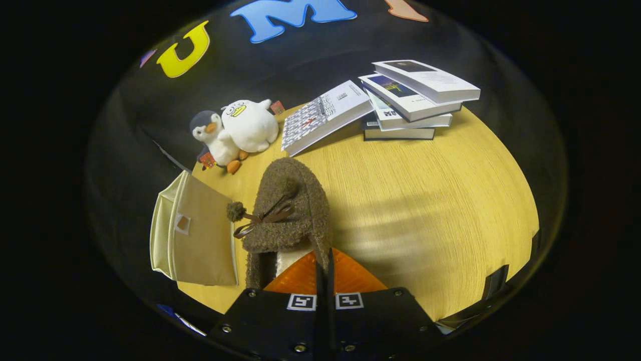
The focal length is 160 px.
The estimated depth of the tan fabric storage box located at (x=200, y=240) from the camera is 236 millimetres.
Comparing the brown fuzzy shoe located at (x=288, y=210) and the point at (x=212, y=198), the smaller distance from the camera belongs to the brown fuzzy shoe located at (x=288, y=210).
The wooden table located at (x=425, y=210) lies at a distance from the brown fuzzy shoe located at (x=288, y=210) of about 226 millimetres.
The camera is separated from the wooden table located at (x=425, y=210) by 239 millimetres.
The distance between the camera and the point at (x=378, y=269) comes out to 223 millimetres.
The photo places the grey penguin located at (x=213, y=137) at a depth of 375 millimetres.
